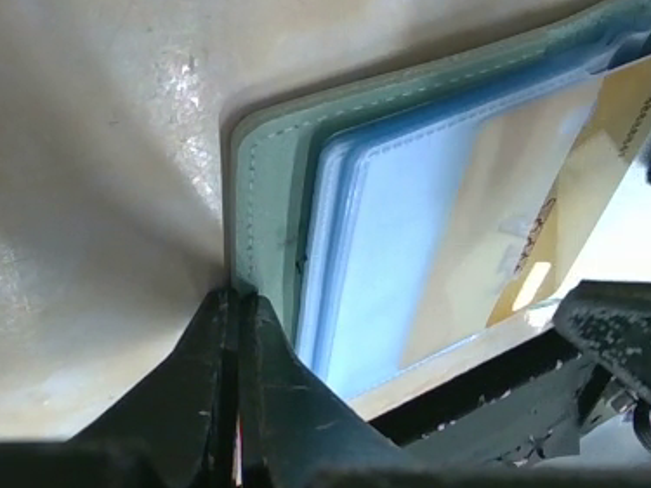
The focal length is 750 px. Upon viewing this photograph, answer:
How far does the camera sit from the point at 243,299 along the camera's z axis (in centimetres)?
13.9

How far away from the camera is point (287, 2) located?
10.2 centimetres

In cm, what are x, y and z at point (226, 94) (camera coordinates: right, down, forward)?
(-1.5, -2.2, 10.9)

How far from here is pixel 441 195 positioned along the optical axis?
0.141 m

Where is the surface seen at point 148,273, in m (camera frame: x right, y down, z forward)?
(-0.031, 0.005, 0.130)

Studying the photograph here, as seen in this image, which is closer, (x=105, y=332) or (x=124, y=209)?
(x=124, y=209)

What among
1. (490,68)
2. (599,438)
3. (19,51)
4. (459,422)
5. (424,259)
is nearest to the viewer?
(19,51)

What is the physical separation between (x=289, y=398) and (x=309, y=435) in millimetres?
11

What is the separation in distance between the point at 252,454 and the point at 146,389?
0.92 inches

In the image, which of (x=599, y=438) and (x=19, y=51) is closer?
(x=19, y=51)

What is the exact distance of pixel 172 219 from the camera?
4.83 inches

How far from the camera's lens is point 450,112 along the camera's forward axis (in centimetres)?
12.6

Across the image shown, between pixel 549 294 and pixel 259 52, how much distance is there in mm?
130

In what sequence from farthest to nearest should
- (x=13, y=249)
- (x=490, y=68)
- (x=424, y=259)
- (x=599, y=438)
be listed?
(x=599, y=438) → (x=424, y=259) → (x=490, y=68) → (x=13, y=249)

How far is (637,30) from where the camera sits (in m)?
0.142

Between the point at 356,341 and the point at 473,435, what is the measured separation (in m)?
0.166

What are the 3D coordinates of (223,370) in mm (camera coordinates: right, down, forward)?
(-14, 17, 103)

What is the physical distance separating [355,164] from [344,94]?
0.011m

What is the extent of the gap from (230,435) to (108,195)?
4.3cm

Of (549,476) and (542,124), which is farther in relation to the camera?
(542,124)

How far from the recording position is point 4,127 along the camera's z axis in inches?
3.61

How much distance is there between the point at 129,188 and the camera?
0.368ft

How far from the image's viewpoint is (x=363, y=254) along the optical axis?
5.63 inches
